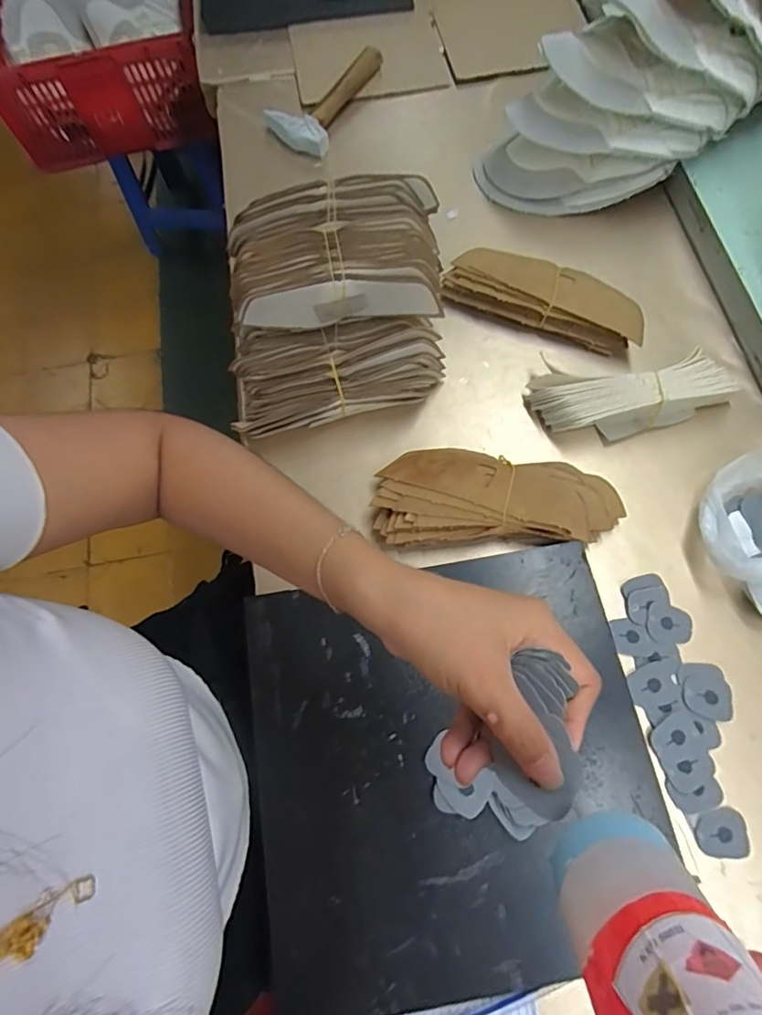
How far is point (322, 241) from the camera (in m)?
0.458
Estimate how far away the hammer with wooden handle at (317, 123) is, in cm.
67.6
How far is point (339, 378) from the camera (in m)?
0.484
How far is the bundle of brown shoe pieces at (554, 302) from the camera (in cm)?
54.1
